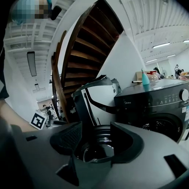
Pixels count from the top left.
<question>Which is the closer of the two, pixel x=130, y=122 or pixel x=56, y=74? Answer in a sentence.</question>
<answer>In the comparison between pixel x=130, y=122 and pixel x=56, y=74, the closer to the camera is pixel x=130, y=122.</answer>
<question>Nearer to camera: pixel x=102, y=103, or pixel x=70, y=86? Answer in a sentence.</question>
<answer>Measured from the camera, the closer of pixel x=102, y=103 and pixel x=70, y=86 is pixel x=102, y=103.</answer>
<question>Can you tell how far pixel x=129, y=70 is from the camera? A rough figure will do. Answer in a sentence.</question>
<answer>In camera coordinates, pixel x=129, y=70 has a depth of 1.4 metres.</answer>
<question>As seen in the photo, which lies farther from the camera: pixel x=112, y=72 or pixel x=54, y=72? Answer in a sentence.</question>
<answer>As for pixel x=112, y=72 and pixel x=54, y=72, the farther away is pixel x=112, y=72.</answer>
